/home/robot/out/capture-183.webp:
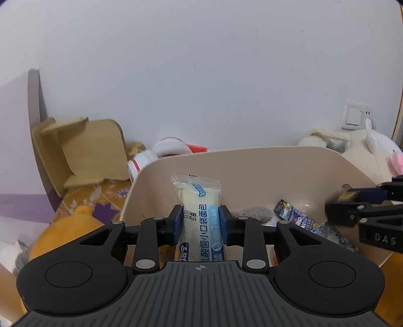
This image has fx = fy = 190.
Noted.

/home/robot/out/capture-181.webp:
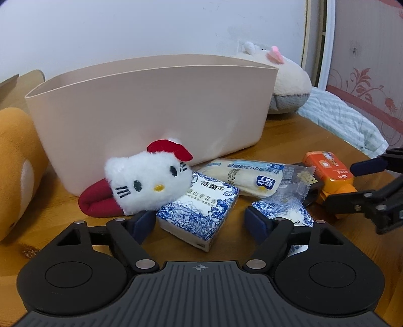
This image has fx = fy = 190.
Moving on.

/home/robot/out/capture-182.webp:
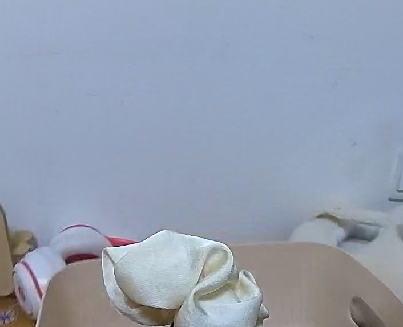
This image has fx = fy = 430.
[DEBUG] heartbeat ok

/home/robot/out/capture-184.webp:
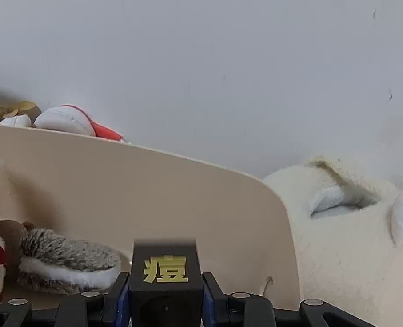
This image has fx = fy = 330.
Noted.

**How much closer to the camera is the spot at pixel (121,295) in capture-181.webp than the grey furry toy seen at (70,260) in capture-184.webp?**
0.190 meters

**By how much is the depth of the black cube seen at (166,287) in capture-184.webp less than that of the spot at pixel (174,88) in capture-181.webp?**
0.027 meters

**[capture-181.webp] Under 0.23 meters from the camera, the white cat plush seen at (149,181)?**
yes

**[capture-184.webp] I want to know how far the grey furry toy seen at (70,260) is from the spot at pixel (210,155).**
around 0.240 meters

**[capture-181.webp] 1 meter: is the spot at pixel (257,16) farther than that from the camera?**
no

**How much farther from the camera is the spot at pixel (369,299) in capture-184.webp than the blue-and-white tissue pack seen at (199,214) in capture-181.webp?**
0.022 meters

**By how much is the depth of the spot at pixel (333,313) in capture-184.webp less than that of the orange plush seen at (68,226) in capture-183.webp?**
0.065 meters

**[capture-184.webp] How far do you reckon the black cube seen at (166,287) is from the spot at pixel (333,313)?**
around 0.062 meters

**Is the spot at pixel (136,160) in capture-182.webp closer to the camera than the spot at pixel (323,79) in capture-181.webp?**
yes

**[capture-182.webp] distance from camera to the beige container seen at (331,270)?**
around 0.424 meters

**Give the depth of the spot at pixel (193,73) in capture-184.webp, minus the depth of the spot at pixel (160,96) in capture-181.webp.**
0.244 meters

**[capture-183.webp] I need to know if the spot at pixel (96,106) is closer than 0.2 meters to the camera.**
no

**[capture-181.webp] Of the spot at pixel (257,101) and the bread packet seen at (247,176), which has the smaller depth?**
the bread packet seen at (247,176)

